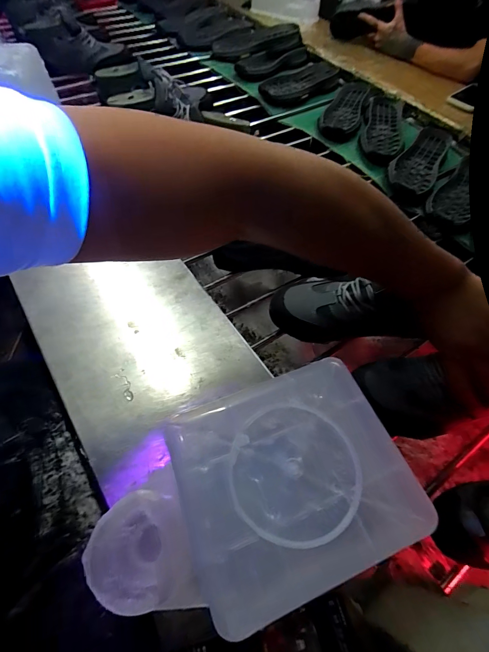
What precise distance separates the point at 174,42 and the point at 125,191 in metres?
1.296

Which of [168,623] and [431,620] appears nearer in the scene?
[431,620]

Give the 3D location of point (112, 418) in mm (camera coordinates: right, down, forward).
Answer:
(-162, 114, 387)

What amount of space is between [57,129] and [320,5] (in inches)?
60.65

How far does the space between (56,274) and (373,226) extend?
1.513 ft

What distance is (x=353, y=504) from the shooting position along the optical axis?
19.9 centimetres

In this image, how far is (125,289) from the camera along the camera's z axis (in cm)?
49.0

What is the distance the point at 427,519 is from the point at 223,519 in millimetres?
128

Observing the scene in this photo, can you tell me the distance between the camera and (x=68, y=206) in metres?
0.168

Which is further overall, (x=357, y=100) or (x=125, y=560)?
(x=357, y=100)

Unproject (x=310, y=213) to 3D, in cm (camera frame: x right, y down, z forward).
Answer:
(5.0, -8.6, 24.3)

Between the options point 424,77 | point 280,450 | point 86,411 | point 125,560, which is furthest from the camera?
point 424,77

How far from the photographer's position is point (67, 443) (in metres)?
0.484

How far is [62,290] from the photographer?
0.478m

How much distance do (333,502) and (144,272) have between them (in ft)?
1.389

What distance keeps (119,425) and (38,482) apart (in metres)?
0.150

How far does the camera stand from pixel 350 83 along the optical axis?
94.5 centimetres

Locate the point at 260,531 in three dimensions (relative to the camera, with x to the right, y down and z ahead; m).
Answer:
(0.010, 0.125, 0.192)

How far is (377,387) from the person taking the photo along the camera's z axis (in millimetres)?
404

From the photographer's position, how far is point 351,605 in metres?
0.296

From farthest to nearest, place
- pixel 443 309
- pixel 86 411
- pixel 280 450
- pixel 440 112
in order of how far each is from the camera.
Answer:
1. pixel 440 112
2. pixel 86 411
3. pixel 443 309
4. pixel 280 450

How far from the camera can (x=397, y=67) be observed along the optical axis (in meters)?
1.012

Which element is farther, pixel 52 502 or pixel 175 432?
pixel 52 502
